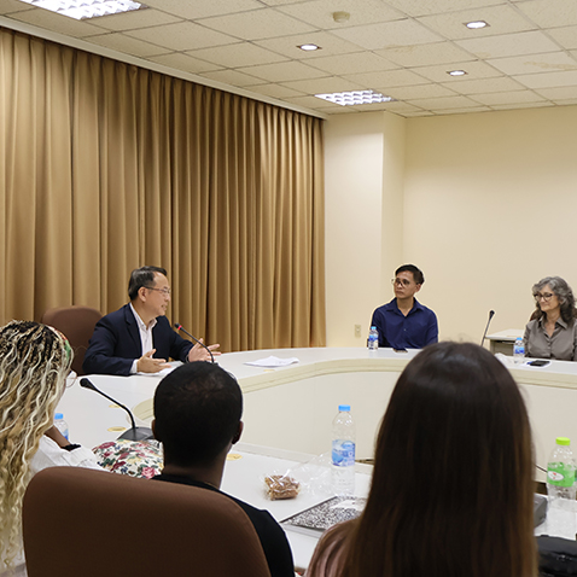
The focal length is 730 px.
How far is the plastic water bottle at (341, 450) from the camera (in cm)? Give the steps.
Endpoints: (343, 404), (343, 496)
Physical size ≈ 26.1 cm
Apparent size = 496 − 404 = 92 px
Depth = focal length × physical size / apparent size = 730 × 26.1 / 92 = 207.1 cm
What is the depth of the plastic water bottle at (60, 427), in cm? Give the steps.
Endpoints: (55, 412), (67, 440)
Physical size ≈ 9.6 cm
Apparent size = √((67 − 55)² + (440 − 412)²) = 30 px
Depth = focal length × physical size / apparent size = 730 × 9.6 / 30 = 233.6 cm
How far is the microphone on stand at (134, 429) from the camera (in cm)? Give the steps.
Endpoints: (80, 379), (147, 440)
Physical size ≈ 28.5 cm
Apparent size = √((147 − 80)² + (440 − 379)²) = 91 px
Depth = focal length × physical size / apparent size = 730 × 28.5 / 91 = 228.6 cm
